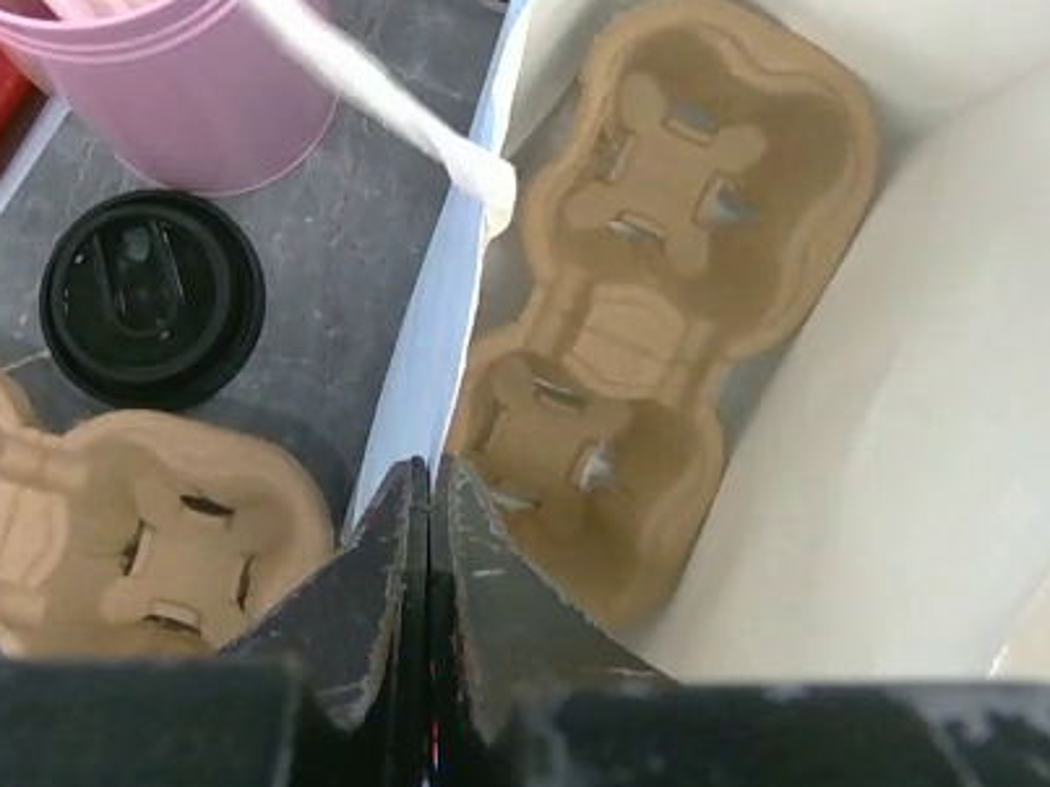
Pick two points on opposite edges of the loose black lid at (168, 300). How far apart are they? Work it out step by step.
True size ≈ 8.9 cm
Edge pixels: (40, 300), (264, 300)
Apparent size = 264 − 40 = 224 px
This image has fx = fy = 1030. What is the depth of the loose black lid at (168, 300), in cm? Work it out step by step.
Depth = focal length × true size ÷ apparent size = 1030 × 8.9 ÷ 224 = 40.9 cm
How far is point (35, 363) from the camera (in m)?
0.407
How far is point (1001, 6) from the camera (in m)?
0.261
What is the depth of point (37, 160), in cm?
42.0
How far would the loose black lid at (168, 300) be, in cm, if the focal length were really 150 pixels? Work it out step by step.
Depth = focal length × true size ÷ apparent size = 150 × 8.9 ÷ 224 = 6.0 cm
